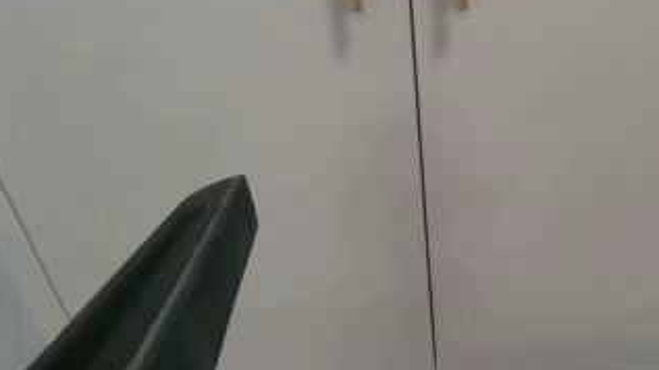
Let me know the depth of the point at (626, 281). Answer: 669 mm
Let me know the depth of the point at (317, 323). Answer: 756 mm
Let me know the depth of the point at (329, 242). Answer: 692 mm
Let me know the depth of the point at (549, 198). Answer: 626 mm
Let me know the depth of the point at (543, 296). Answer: 695 mm
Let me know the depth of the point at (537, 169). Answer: 611 mm
